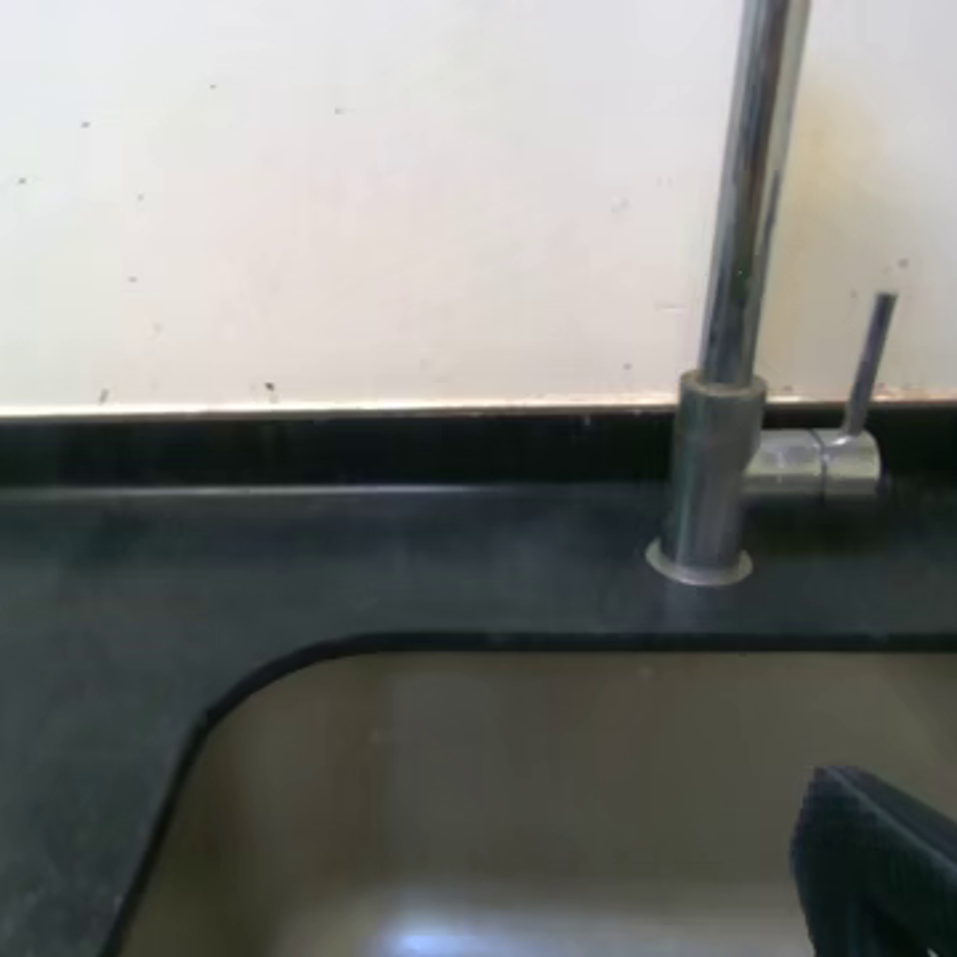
lateral move to align with the faucet: 16 cm to the right
fingertips to the faucet along approach axis: 28 cm
